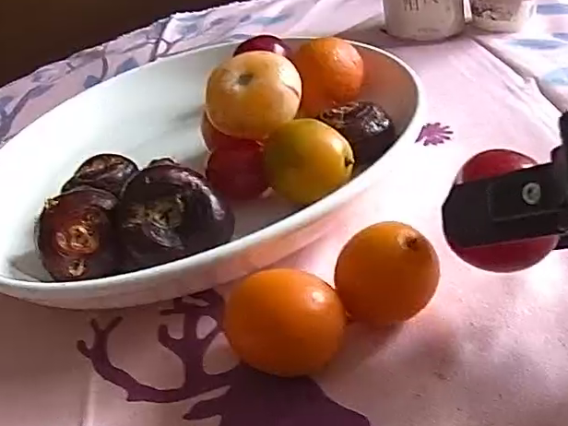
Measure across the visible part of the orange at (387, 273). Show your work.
True size ≈ 3.4 cm
Opposite edges: (365, 228), (410, 318)
Size in the image = sqrt((410 - 365)^2 + (318 - 228)^2) = 101 px
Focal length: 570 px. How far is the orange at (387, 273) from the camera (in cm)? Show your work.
Distance from the camera = focal length * true size / size in the image = 570 * 3.4 / 101 = 19.2 cm
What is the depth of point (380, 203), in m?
0.260
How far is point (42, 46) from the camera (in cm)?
96.2
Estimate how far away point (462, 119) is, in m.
0.313
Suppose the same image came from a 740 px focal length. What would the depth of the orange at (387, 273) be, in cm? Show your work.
Distance from the camera = focal length * true size / size in the image = 740 * 3.4 / 101 = 24.9 cm
